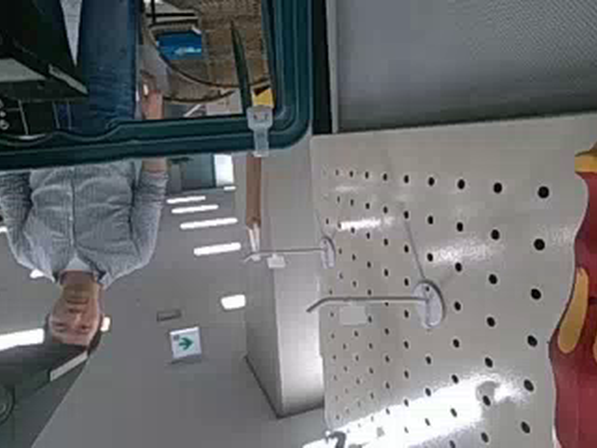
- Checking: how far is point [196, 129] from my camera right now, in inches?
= 5.4
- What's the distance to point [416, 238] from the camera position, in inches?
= 12.8
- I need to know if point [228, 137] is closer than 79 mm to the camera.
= Nope
